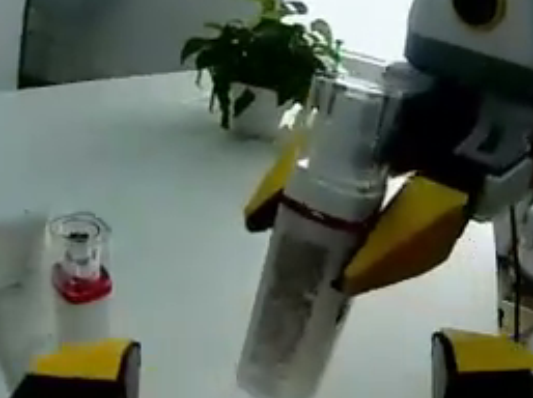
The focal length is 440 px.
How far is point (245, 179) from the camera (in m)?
0.818
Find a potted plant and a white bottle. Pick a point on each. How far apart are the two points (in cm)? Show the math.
Potted plant: at (262, 61), depth ≈ 98.8 cm
White bottle: at (337, 181), depth ≈ 12.6 cm
Difference in the image plane ≈ 19.6 cm
Depth difference = 98.8 - 12.6 = 86.2 cm
Distance = sqrt(difference in the image plane^2 + depth difference^2) = sqrt(19.6^2 + 86.2^2) = 88.4 cm
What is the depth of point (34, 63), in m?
3.367
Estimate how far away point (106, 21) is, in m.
3.017
